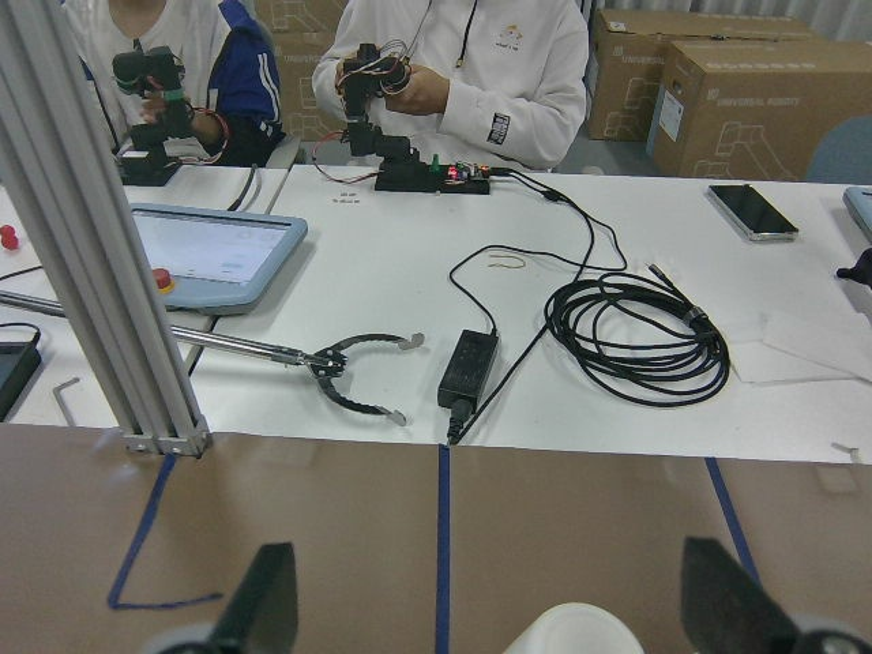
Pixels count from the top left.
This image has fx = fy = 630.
The remaining forward travel before the fingers are even with the aluminium post is 27.5 cm.
Aligning the TCP with the aluminium post requires a shift to the left.
From the wrist cam's viewpoint, getting the tool on the aluminium post means going up.
